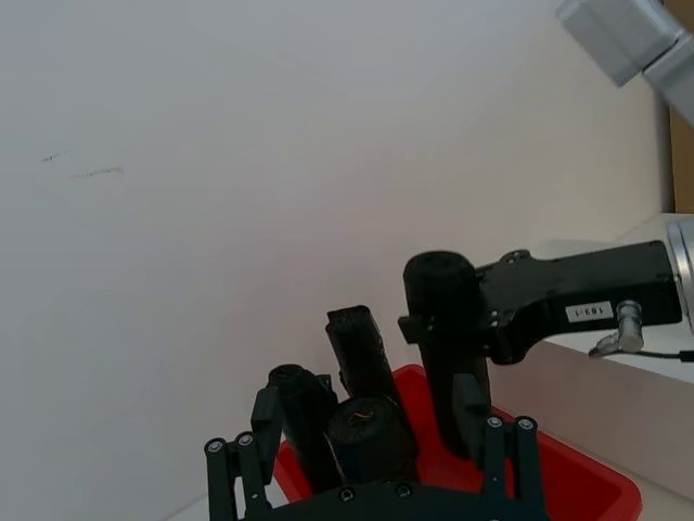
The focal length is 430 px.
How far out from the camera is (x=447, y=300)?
0.804ft

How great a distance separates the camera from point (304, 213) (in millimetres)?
470

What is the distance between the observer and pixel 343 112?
1.573 ft

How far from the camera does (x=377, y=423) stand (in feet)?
0.790

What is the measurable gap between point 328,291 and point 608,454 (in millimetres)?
304

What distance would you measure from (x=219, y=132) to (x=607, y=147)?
64.5 centimetres

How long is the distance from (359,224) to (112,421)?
0.323 metres

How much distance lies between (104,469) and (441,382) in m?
0.345

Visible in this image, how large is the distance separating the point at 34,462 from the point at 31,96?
0.316 metres

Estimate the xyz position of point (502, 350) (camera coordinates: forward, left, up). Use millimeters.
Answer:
(223, -80, -50)

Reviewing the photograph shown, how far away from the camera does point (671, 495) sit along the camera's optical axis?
0.318m

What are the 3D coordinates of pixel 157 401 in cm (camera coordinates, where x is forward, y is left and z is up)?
(41.9, 18.8, -14.5)

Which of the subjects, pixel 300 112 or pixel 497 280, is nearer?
pixel 497 280

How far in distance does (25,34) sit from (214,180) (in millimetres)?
183

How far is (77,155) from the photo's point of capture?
36.7 cm

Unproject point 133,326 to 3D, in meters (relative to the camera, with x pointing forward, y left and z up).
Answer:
(0.401, 0.203, -0.068)

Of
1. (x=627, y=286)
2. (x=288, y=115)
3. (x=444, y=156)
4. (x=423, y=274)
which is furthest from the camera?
(x=444, y=156)

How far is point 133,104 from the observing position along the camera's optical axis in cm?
38.2

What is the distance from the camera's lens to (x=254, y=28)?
424mm

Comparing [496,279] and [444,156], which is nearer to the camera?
[496,279]

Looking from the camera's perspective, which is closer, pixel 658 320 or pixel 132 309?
pixel 658 320

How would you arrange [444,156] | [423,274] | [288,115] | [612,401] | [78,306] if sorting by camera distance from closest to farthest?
[423,274] < [612,401] < [78,306] < [288,115] < [444,156]

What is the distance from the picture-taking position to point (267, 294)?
0.460 m
